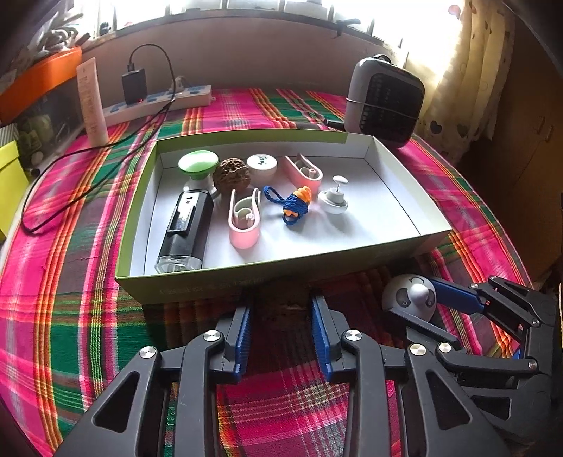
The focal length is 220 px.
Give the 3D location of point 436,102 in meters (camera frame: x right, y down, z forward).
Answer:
(0.530, -0.464, 0.484)

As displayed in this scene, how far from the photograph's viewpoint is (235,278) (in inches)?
4.26

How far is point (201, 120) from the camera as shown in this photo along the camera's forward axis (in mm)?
273

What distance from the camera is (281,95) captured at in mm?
395

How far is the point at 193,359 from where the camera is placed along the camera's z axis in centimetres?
6.4

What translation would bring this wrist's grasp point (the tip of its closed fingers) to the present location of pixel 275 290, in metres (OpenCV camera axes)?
(-0.003, -0.007, -0.018)

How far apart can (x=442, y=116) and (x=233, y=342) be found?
85.0 centimetres

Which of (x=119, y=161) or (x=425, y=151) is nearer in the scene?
(x=119, y=161)

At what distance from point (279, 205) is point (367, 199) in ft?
0.294

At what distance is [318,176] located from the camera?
186mm

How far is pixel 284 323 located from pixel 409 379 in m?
0.069

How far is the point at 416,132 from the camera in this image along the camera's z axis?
614mm

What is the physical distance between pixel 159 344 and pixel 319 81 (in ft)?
2.116

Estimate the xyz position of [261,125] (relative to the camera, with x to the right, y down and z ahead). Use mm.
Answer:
(-28, -157, 270)

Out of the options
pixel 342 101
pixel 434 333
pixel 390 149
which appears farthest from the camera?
pixel 342 101

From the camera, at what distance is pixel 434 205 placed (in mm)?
158

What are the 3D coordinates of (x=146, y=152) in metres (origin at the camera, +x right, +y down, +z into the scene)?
(-0.164, -0.106, 0.213)

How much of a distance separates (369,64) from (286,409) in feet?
1.157

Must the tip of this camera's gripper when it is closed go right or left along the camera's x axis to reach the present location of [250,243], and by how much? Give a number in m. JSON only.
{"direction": "left", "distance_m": 0.021}

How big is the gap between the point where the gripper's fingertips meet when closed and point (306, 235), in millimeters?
52

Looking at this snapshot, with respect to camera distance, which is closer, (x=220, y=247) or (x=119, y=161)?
(x=220, y=247)

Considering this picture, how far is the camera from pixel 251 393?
9.4 cm

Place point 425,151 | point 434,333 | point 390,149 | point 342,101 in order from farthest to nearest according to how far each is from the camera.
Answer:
point 342,101
point 425,151
point 390,149
point 434,333

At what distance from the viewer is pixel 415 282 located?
12.3 cm

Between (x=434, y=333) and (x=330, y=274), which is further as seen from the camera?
(x=330, y=274)

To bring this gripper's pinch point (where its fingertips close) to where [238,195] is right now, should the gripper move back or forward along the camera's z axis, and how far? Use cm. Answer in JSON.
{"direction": "forward", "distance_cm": 4.5}

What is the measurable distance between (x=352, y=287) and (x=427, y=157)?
34.1 centimetres
